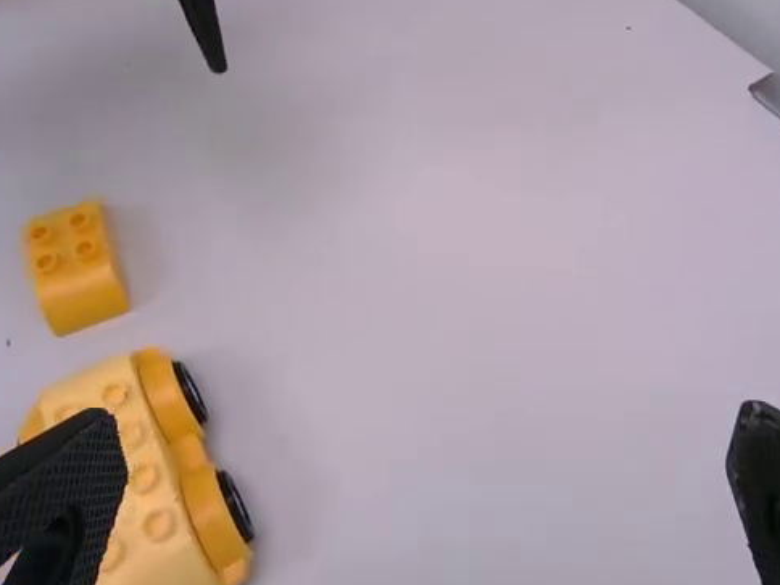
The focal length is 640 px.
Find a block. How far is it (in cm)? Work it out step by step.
Position in the image: (68, 245)
Edge pixels: (57, 212), (92, 324)
Size in the image = √((92 − 57)² + (324 − 212)²) = 117 px
Physical size ≈ 5.4 cm
Distance = focal length × physical size ÷ size in the image = 640 × 5.4 ÷ 117 = 29.5 cm
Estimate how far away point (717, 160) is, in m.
0.352
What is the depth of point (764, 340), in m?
0.290
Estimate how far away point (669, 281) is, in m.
0.305
